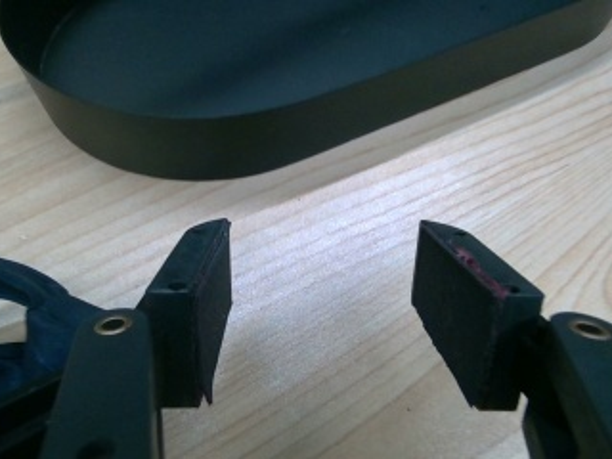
Question: Distance between the surface at x=488, y=295 and the surface at x=505, y=370 please
Answer: 1.3 cm

Question: Please report the distance between the lens and the surface at x=565, y=23.
Answer: 17.1 cm

Question: In this photo, does the surface at x=312, y=316 lie less than 8.1 cm from the point the shot was taken from?
Answer: No

Question: is the surface at x=243, y=136 more distant from the lens than the surface at x=448, y=159
Answer: No

Question: How far does the camera sit from the surface at x=488, y=295?
Answer: 7.0 cm

Question: Quick one: depth of the surface at x=505, y=370?
Answer: 7.1 cm

